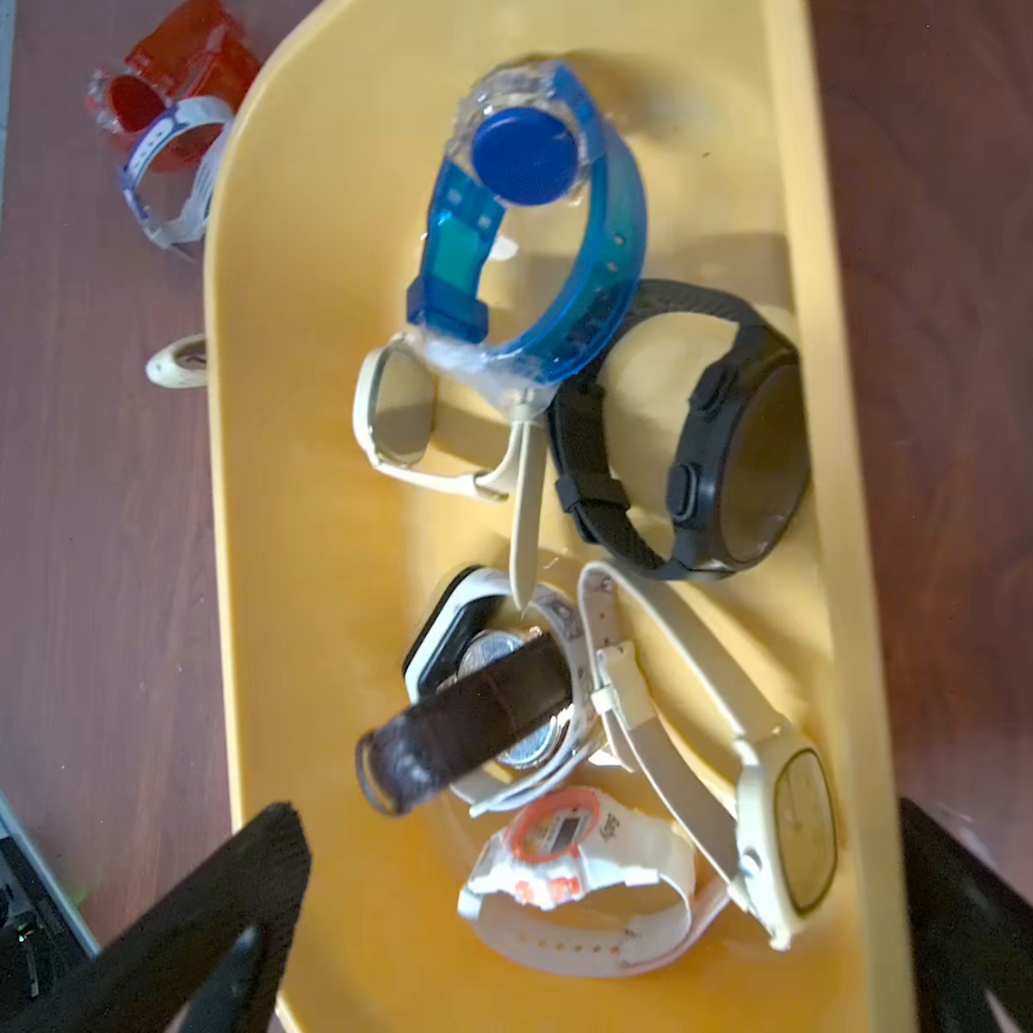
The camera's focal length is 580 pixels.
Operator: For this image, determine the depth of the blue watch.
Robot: 14.3 centimetres
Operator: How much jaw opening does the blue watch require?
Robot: 6.1 centimetres
